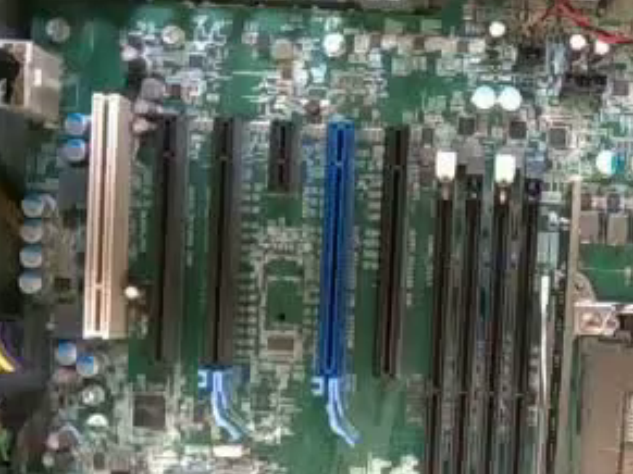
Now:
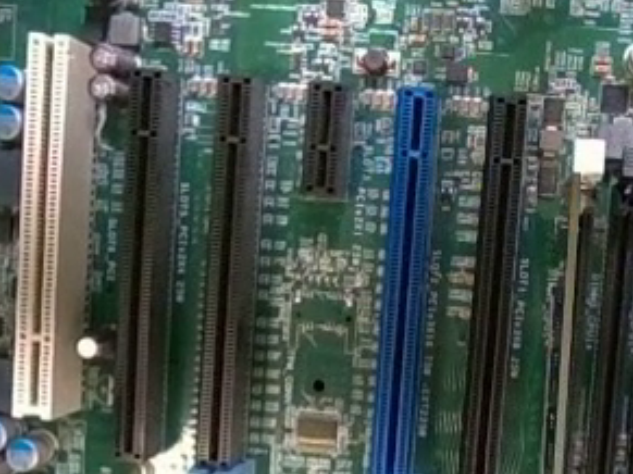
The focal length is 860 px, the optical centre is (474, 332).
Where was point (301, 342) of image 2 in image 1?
[269, 288]
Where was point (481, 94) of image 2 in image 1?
[382, 126]
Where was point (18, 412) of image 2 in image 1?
[87, 335]
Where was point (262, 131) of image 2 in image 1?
[241, 152]
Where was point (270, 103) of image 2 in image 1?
[246, 134]
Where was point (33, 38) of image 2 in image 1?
[95, 96]
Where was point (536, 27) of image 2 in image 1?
[415, 82]
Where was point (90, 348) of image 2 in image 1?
[133, 293]
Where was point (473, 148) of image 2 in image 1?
[377, 160]
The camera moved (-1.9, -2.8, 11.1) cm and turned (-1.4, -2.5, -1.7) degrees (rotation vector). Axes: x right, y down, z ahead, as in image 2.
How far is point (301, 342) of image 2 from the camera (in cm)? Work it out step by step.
In image 1: (269, 288)
Lens distortion: small
With the camera's turn undone = (269, 288) rotated by (1.4, 2.5, 1.7) degrees = (310, 262)
Disparity in y = 262 - 342 = -80 px
Pixels from centre = 262 - 332 = -70 px
Depth = (focal length × move down - pixels from centre × move ahead) / disparity = (860 × (-2.8) - (-70) × 11.1) / (-80) = (-2408 - (-777)) / (-80) = -1631 / (-80) = 20.4 cm
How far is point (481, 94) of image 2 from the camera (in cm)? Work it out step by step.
In image 1: (382, 126)
Lens distortion: small
With the camera's turn undone = (382, 126) rotated by (1.4, 2.5, 1.7) degrees = (426, 102)
Disparity in x = 426 - 481 = -55 px
Pixels from centre = 426 - 474 = -48 px
Depth = (focal length × move right - pixels from centre × move ahead) / disparity = (860 × (-1.9) - (-48) × 11.1) / (-55) = (-1634 - (-532.8)) / (-55) = -1101.2 / (-55) = 20.0 cm
